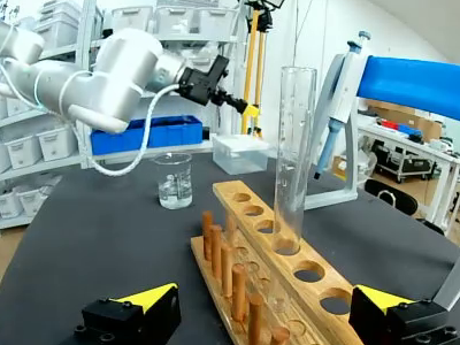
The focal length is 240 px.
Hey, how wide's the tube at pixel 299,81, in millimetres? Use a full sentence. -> The tube at pixel 299,81 has a width of 20mm.
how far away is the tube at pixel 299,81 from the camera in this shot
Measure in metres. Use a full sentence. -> The range from the camera to the tube at pixel 299,81 is 0.117m.
